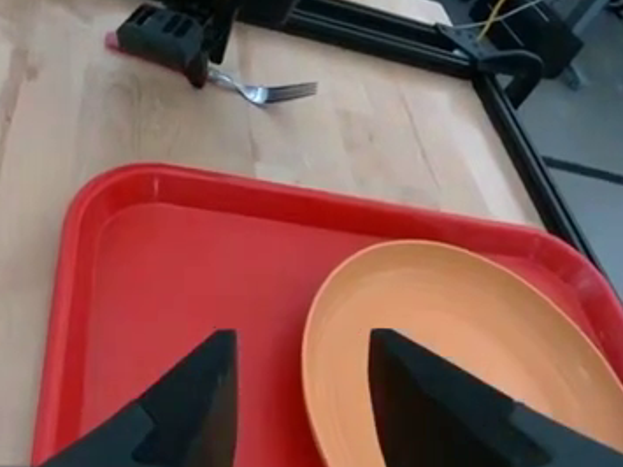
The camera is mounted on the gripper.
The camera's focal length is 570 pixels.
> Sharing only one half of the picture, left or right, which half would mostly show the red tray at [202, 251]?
left
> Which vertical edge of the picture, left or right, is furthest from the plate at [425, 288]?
left
